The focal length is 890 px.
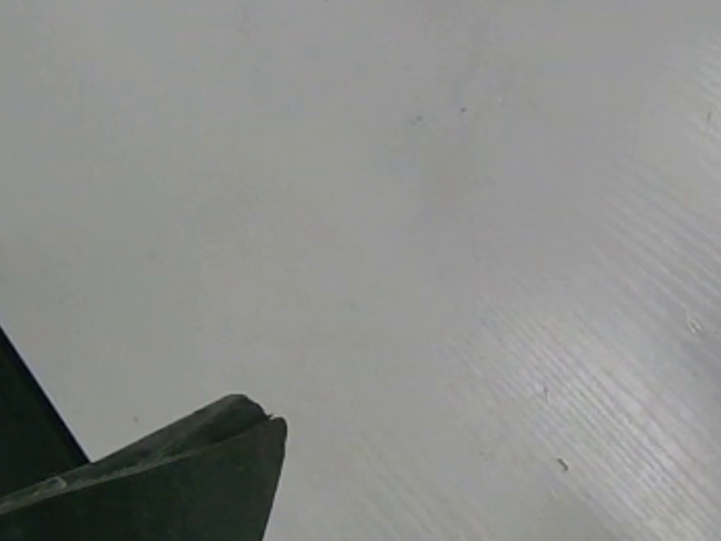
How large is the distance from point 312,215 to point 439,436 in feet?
0.31

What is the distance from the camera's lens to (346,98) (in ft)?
1.07

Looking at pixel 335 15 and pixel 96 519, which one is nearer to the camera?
pixel 96 519

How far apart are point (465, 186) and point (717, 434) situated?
0.11m

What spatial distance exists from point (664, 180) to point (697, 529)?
99 mm

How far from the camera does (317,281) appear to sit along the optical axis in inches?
12.72

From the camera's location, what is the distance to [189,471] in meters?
0.12

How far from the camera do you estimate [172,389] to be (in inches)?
14.22

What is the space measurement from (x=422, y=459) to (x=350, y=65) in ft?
0.46

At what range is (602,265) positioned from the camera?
25.6 centimetres

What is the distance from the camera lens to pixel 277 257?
0.34 metres

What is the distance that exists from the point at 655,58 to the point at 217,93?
17.9 cm

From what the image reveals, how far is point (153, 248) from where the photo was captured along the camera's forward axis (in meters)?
0.38

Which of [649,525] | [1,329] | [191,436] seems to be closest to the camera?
[191,436]

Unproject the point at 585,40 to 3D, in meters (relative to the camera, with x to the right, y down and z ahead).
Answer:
(0.069, -0.071, 0.269)

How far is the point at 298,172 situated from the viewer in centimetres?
33.5

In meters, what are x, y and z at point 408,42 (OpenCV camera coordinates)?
(0.017, -0.078, 0.312)

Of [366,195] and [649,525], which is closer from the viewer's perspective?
[649,525]

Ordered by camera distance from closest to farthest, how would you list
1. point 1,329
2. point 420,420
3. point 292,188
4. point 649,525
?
1. point 649,525
2. point 420,420
3. point 292,188
4. point 1,329

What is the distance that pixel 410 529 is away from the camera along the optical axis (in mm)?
286

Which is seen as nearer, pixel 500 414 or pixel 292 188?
pixel 500 414

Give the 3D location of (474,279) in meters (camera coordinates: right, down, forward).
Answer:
(0.037, 0.003, 0.283)

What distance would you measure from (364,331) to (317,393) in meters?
0.03
